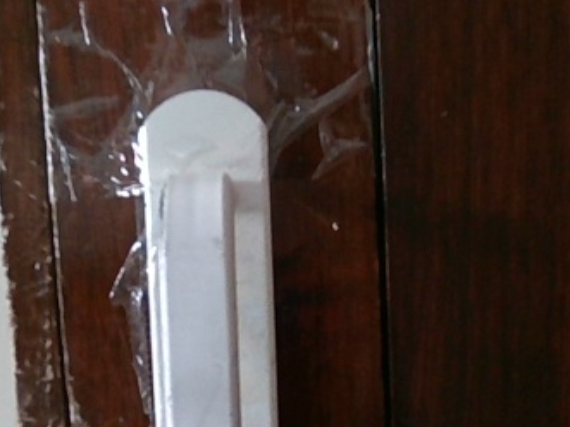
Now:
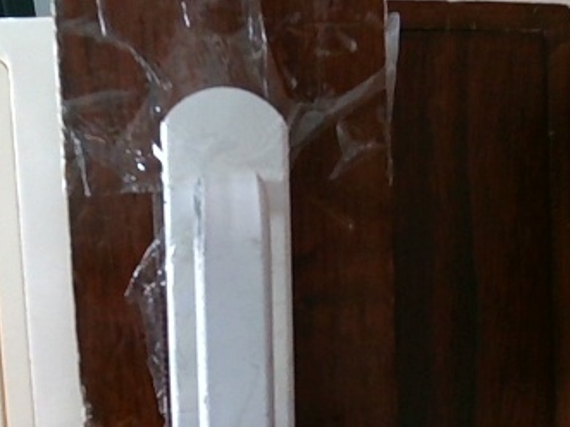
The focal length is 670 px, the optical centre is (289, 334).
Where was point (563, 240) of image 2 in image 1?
out of view
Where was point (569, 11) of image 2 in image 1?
out of view
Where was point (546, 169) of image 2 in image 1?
out of view
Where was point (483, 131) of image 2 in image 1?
out of view
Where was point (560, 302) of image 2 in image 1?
out of view
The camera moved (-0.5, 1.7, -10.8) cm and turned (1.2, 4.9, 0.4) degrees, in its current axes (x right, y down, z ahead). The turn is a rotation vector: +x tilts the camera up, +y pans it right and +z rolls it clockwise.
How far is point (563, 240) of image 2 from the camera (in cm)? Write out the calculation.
In image 1: out of view, so can't triangulate
Depth by eye ≈ 29.1 cm
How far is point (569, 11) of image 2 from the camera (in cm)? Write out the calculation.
In image 1: out of view, so can't triangulate
Depth by eye ≈ 28.5 cm
